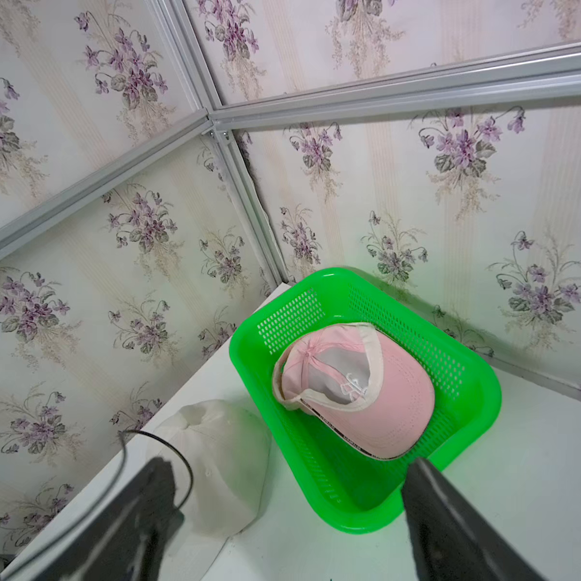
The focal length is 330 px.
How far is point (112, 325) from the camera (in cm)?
61.8
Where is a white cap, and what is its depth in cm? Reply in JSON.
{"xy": [221, 438], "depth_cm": 44.3}
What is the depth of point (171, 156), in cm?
61.1
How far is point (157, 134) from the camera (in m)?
0.58
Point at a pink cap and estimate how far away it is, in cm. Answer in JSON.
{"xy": [347, 376], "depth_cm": 54.4}
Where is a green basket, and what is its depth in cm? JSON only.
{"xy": [351, 485], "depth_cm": 44.5}
